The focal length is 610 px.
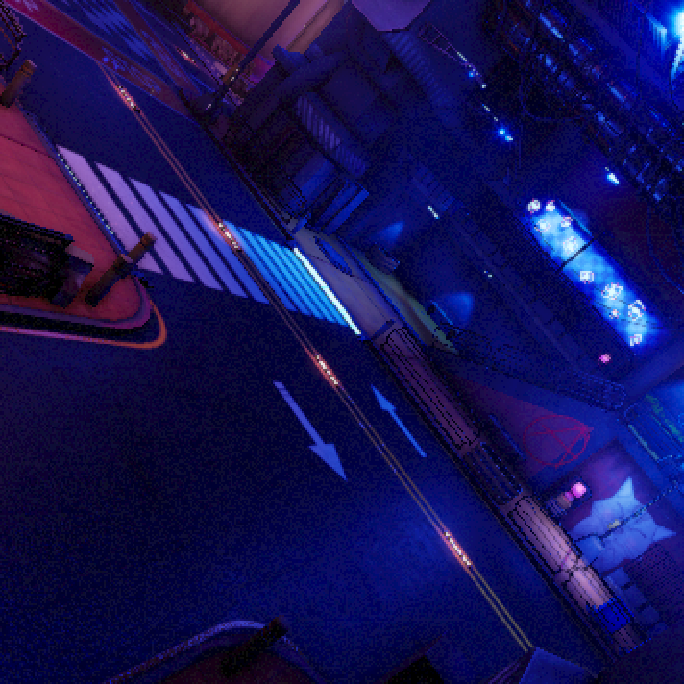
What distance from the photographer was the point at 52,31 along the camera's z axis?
21.4 meters

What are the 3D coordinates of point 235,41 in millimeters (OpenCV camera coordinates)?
(-6692, -19753, 45852)

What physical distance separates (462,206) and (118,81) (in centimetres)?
2076

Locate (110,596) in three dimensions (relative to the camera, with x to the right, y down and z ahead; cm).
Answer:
(-270, 305, 733)

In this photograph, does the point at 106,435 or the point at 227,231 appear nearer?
the point at 106,435

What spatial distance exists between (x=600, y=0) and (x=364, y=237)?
50.7 feet

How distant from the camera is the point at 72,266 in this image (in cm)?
1039

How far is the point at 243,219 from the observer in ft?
73.1

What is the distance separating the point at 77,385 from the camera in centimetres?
981

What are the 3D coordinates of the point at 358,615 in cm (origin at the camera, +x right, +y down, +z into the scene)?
(31, 487, 1037)

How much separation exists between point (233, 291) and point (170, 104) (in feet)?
39.8

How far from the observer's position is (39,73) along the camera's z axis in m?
18.0

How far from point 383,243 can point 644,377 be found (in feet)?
56.3

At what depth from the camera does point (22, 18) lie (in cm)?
2015

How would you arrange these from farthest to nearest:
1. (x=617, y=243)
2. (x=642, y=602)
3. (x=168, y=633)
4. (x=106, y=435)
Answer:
1. (x=617, y=243)
2. (x=642, y=602)
3. (x=106, y=435)
4. (x=168, y=633)

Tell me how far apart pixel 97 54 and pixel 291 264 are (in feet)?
30.1

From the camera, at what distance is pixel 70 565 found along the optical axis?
7.30 metres

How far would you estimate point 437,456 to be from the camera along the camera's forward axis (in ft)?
64.6

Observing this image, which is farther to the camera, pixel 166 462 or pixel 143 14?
pixel 143 14

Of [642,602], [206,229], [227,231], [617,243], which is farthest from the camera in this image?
[617,243]

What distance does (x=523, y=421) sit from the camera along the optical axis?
84.7 ft

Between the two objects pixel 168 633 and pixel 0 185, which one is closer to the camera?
pixel 168 633

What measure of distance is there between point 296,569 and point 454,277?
87.5ft
